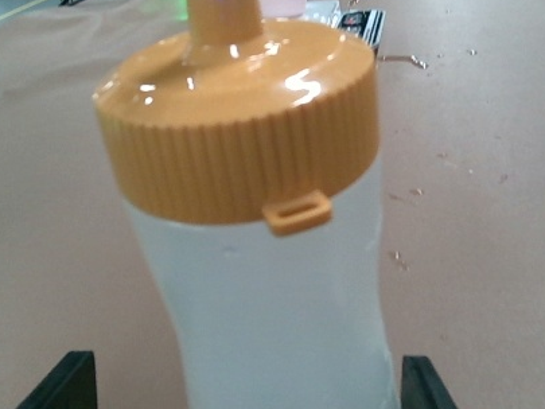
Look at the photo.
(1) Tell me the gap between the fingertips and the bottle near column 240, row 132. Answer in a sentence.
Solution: The separation between the fingertips and the bottle near column 240, row 132 measures 112 mm.
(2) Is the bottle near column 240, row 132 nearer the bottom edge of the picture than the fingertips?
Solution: No.
